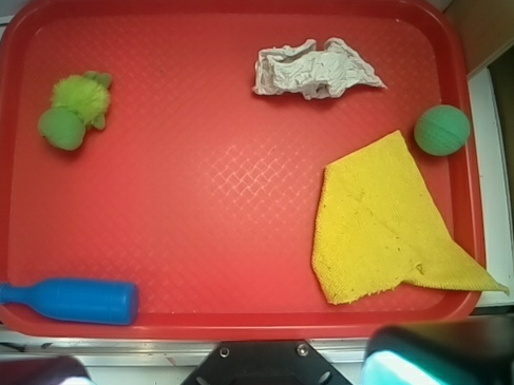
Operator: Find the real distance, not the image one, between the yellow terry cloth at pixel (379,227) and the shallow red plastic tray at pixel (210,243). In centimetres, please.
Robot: 14 cm.
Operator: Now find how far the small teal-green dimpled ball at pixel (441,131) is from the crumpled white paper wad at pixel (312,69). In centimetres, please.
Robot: 12 cm.
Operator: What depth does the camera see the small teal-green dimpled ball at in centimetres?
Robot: 28 cm.
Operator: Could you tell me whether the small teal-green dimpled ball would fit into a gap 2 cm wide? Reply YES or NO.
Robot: NO.
